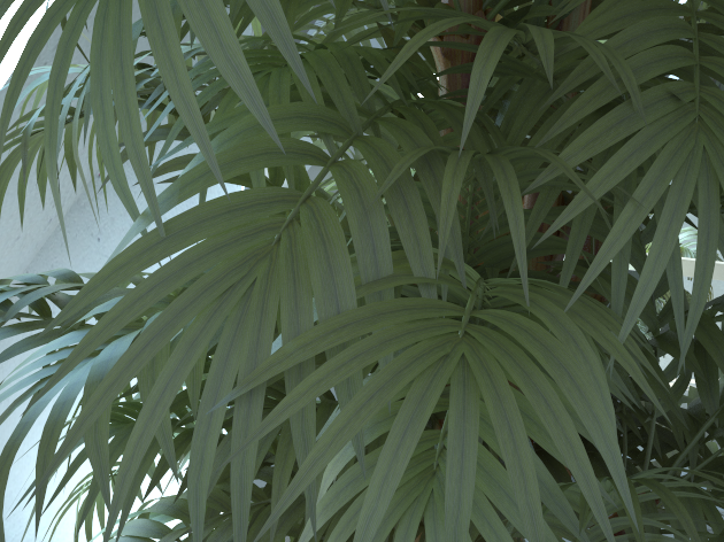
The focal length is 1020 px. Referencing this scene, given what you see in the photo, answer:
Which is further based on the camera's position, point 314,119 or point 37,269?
point 37,269

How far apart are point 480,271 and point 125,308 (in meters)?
0.28

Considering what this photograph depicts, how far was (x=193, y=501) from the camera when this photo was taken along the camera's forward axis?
14.7 inches

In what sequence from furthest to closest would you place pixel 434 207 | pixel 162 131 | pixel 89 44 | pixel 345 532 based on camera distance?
pixel 89 44, pixel 162 131, pixel 345 532, pixel 434 207

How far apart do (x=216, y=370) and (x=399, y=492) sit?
16 centimetres

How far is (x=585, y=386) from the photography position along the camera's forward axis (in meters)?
0.35

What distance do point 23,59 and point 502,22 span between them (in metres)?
0.38

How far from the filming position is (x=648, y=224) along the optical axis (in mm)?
684

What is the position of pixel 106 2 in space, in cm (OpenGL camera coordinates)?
(-10, 10, -40)

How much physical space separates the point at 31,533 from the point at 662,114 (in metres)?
2.28

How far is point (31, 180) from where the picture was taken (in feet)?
6.82

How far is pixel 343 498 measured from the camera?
50cm

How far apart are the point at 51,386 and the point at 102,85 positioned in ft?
0.37

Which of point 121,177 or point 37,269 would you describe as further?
point 37,269

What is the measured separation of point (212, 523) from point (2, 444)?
1.95m

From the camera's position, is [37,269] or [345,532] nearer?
[345,532]

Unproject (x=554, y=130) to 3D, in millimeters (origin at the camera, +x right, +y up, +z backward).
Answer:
(83, 61, -437)

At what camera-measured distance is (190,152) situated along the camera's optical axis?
2.16 m

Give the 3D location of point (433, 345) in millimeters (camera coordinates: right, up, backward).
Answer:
(25, -26, -355)

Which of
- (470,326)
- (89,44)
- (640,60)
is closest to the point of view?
(470,326)

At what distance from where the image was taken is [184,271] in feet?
1.22

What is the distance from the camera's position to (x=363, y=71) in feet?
1.56

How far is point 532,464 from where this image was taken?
1.04 ft
